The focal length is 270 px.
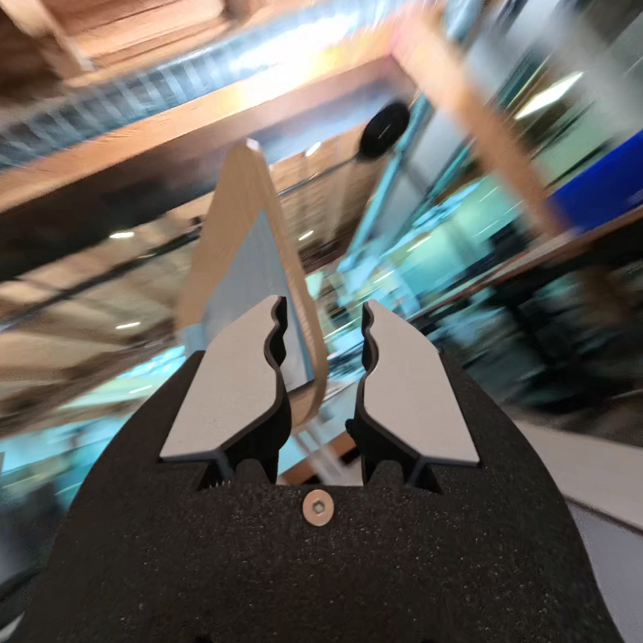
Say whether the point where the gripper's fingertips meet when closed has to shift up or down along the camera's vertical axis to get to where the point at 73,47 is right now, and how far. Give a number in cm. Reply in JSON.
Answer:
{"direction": "up", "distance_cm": 168.6}

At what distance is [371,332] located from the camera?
101 mm

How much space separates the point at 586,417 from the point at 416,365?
5.960ft

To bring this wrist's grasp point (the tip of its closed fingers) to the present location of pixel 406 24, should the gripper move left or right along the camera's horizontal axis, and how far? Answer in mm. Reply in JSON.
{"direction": "right", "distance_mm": 692}

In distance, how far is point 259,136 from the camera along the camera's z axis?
211.6 cm

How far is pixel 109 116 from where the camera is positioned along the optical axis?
1487 millimetres

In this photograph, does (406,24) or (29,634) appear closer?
(29,634)

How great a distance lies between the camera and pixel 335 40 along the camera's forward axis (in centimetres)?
179.2

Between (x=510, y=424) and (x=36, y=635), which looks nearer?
(x=36, y=635)

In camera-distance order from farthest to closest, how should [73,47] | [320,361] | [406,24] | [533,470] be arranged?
1. [406,24]
2. [73,47]
3. [320,361]
4. [533,470]

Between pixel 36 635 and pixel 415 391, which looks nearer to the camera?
pixel 36 635

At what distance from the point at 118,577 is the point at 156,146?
2.674 m

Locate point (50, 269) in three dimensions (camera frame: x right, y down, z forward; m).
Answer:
(-2.939, -0.565, 2.924)

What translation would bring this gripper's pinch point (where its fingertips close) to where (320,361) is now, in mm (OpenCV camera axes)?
(-1, 34, 16)

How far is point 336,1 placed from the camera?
5.384 feet

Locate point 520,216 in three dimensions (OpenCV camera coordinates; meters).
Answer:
(1.813, -0.953, 2.456)

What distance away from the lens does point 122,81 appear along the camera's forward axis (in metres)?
1.415

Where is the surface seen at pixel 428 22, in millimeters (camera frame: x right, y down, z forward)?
(859, -2402, 2166)

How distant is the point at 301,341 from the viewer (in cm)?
16.6

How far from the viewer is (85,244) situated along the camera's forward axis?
2171mm

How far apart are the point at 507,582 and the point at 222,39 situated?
7.495ft

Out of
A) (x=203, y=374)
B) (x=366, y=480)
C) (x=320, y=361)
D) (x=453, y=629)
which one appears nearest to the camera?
(x=453, y=629)

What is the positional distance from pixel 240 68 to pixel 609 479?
2.294 m

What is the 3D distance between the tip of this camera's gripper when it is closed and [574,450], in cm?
25.8

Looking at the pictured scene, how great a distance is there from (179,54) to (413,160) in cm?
383.5

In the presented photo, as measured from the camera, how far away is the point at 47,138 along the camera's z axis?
142.6 centimetres

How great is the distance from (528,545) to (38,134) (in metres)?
2.258
